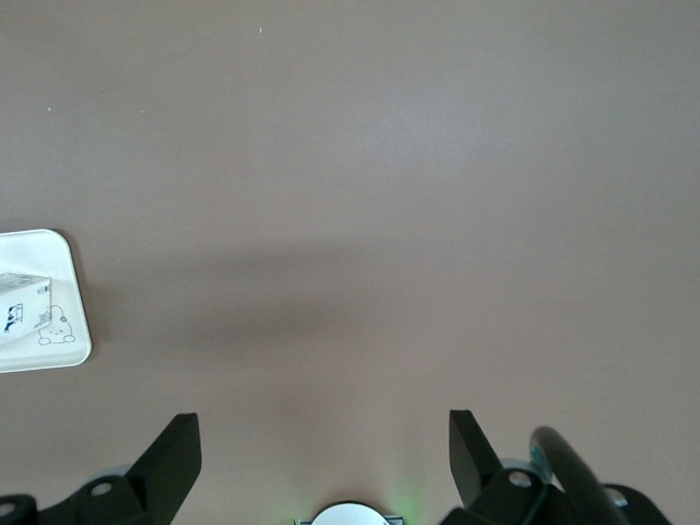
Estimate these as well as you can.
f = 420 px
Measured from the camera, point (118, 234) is 640 mm away.
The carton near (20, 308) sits 662 mm from the camera.
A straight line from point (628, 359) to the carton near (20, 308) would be 962 mm long.
